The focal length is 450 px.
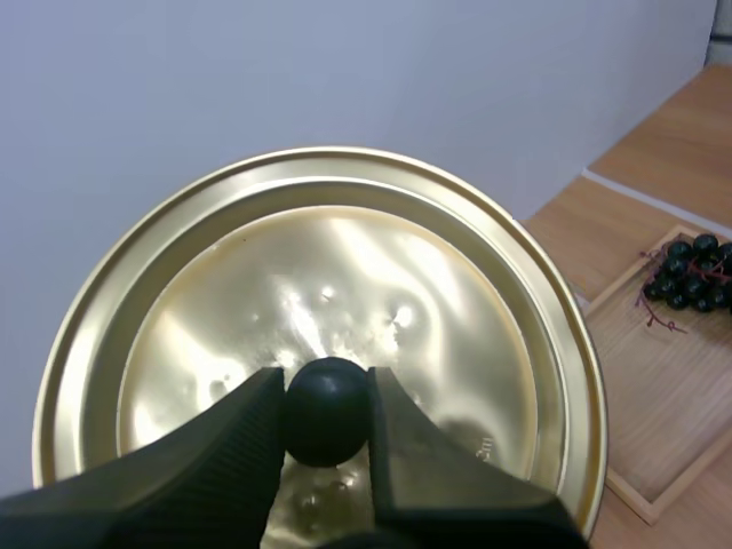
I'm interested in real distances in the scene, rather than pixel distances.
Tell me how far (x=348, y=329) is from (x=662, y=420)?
0.373m

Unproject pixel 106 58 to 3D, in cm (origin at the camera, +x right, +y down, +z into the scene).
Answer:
(-15.3, -12.3, 25.1)

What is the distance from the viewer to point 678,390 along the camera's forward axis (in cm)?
39.7

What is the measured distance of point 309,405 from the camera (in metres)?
0.118

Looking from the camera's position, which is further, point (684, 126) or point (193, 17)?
point (684, 126)

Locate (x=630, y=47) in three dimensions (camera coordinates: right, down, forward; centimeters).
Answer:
(30.2, -26.6, 51.8)

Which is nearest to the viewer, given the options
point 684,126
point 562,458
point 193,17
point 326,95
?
point 562,458

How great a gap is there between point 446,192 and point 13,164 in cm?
25.6

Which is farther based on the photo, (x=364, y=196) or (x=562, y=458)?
(x=364, y=196)

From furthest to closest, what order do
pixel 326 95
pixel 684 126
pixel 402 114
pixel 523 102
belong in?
pixel 684 126
pixel 523 102
pixel 402 114
pixel 326 95

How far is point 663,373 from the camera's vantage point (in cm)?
40.9

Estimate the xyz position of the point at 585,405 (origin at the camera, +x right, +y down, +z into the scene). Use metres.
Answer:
(0.063, 0.039, 0.132)

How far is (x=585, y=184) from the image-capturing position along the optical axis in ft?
1.917

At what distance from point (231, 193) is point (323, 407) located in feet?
0.259

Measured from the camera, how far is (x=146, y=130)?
28.3 centimetres

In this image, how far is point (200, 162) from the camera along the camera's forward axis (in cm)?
31.2

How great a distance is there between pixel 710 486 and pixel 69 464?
442 mm

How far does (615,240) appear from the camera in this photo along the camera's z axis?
519mm

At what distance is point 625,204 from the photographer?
0.543 metres

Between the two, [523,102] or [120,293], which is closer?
[120,293]

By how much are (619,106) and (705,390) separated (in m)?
0.366

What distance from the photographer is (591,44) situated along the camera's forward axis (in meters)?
0.476

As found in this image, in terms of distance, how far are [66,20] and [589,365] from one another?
29.7cm
